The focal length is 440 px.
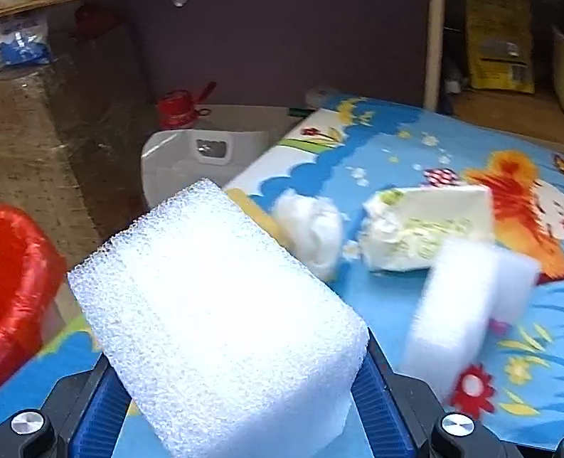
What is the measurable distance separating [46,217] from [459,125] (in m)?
0.806

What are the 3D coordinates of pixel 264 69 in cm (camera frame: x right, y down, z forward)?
(-3.2, -31.7, 83.3)

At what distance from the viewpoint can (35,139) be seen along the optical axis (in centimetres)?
70.7

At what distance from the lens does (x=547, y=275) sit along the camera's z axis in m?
0.282

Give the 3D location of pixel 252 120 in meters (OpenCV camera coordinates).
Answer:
(-0.056, -0.215, 0.852)

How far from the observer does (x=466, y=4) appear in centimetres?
53.2

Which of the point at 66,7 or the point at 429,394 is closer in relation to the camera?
the point at 429,394

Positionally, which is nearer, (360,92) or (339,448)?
(339,448)

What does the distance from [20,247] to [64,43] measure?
0.499m

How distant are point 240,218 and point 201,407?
54 mm

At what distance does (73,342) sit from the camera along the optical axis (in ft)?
0.845

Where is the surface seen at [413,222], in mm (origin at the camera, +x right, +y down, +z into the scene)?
(87, -4, 281)

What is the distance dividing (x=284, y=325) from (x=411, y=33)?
749 millimetres

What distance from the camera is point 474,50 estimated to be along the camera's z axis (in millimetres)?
548

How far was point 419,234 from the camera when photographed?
27.6 cm

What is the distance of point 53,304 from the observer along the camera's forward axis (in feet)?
1.050

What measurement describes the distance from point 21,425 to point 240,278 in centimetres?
6.0

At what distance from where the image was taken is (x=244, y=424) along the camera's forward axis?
8.0cm

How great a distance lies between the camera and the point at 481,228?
0.268 m

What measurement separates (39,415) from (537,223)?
0.368m

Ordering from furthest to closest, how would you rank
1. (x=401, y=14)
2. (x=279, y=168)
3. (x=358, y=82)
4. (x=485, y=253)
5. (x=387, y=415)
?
(x=358, y=82), (x=401, y=14), (x=279, y=168), (x=485, y=253), (x=387, y=415)

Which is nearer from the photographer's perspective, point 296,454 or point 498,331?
point 296,454

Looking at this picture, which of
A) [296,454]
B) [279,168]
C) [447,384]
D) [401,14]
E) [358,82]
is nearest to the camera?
[296,454]
